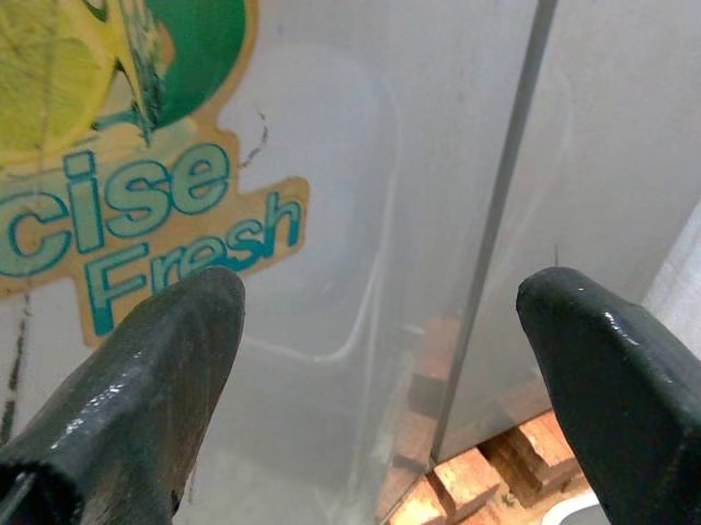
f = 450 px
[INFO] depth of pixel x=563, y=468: 77.0 cm
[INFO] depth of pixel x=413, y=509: 71.9 cm
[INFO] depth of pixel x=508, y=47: 33.4 cm
